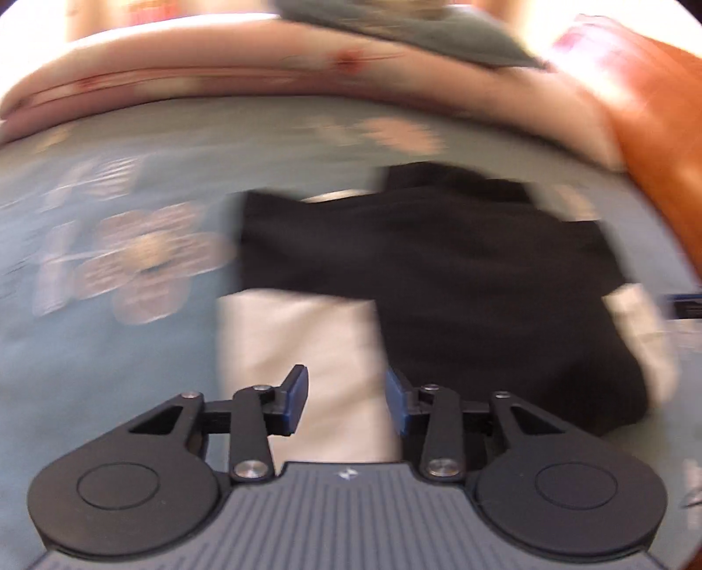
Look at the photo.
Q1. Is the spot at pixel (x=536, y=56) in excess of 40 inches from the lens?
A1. no

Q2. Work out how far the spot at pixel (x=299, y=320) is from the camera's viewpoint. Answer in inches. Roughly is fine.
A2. 10

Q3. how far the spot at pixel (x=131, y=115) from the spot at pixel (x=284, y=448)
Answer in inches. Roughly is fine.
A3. 27

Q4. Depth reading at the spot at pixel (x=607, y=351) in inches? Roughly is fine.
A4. 10

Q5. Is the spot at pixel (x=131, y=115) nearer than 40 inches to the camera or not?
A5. yes

